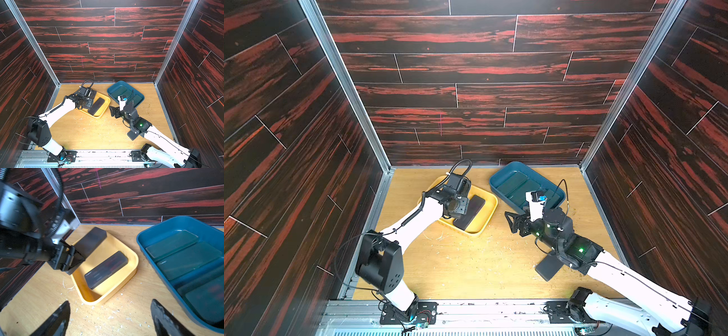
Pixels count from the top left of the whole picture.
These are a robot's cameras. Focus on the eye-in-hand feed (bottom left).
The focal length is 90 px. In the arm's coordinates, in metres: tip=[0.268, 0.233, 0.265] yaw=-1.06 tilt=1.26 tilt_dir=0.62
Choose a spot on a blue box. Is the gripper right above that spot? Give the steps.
Blue box: at (141, 237)
Where the gripper would land: (136, 335)
Gap right in the picture ~ 0.087 m
Gap up in the picture ~ 0.311 m
Picture right, in the arm's axes = (cos(yaw), sin(yaw)) = (cos(-1.06), sin(-1.06)) = (0.489, -0.872)
Picture up, in the arm's axes = (-sin(yaw), cos(yaw)) = (0.872, 0.489)
Move = gap right * picture right + gap up * picture up = 0.087 * (0.489, -0.872) + 0.311 * (0.872, 0.489) = (0.314, 0.076) m
New position = tip + move = (0.268, 0.233) + (0.314, 0.076) = (0.582, 0.309) m
Length of the move = sqrt(0.314**2 + 0.076**2) = 0.323 m
Lined up (within 0.02 m)? 0.323 >= 0.02, so no
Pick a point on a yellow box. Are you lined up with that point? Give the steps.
Yellow box: at (117, 284)
Where the gripper would land: (136, 335)
Gap right in the picture ~ -0.031 m
Gap up in the picture ~ 0.116 m
Picture right, in the arm's axes = (cos(yaw), sin(yaw)) = (cos(-1.06), sin(-1.06)) = (0.489, -0.872)
Picture up, in the arm's axes = (-sin(yaw), cos(yaw)) = (0.872, 0.489)
Move = gap right * picture right + gap up * picture up = -0.031 * (0.489, -0.872) + 0.116 * (0.872, 0.489) = (0.086, 0.084) m
New position = tip + move = (0.268, 0.233) + (0.086, 0.084) = (0.354, 0.317) m
Length of the move = sqrt(0.086**2 + 0.084**2) = 0.120 m
Lined up (within 0.02 m)? 0.120 >= 0.02, so no
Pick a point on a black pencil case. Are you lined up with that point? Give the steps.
Black pencil case: at (90, 241)
Where the gripper would land: (136, 335)
Gap right in the picture ~ -0.101 m
Gap up in the picture ~ 0.232 m
Picture right, in the arm's axes = (cos(yaw), sin(yaw)) = (cos(-1.06), sin(-1.06)) = (0.489, -0.872)
Picture up, in the arm's axes = (-sin(yaw), cos(yaw)) = (0.872, 0.489)
Move = gap right * picture right + gap up * picture up = -0.101 * (0.489, -0.872) + 0.232 * (0.872, 0.489) = (0.153, 0.202) m
New position = tip + move = (0.268, 0.233) + (0.153, 0.202) = (0.421, 0.435) m
Length of the move = sqrt(0.153**2 + 0.202**2) = 0.253 m
Lined up (within 0.02 m)? 0.253 >= 0.02, so no
